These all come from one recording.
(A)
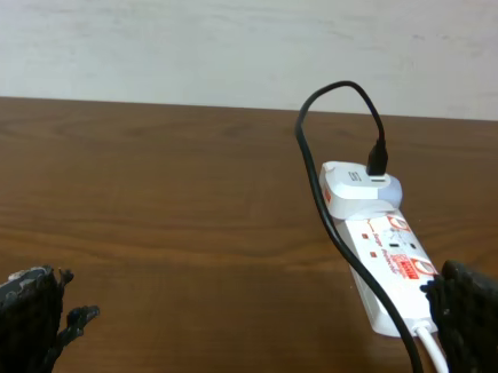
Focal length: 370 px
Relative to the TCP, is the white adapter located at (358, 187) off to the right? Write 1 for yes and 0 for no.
1
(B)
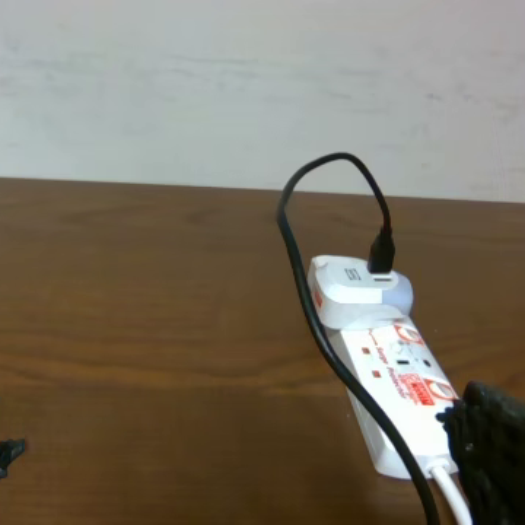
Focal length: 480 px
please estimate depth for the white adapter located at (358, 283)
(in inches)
13.2 in or so.
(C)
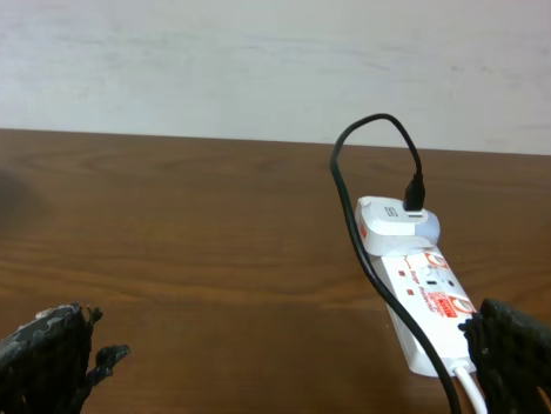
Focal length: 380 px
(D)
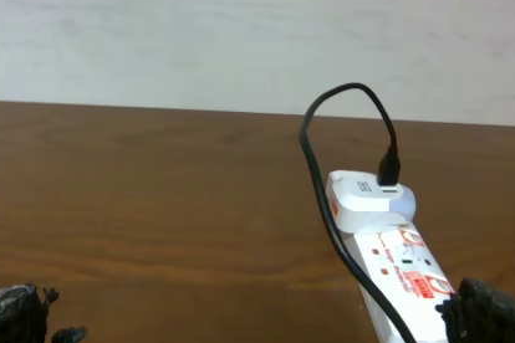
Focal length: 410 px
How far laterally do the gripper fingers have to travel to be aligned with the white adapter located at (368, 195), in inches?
Approximately 4.1 in right.
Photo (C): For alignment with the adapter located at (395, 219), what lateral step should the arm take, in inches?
Roughly 4.1 in right for the adapter located at (395, 219).
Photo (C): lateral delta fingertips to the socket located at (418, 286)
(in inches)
4.6 in right, roughly.
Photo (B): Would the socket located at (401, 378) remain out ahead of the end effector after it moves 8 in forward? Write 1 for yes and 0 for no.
0
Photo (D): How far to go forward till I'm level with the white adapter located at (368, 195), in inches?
8.9 in ahead.
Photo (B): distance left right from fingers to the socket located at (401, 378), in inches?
About 4.8 in right.
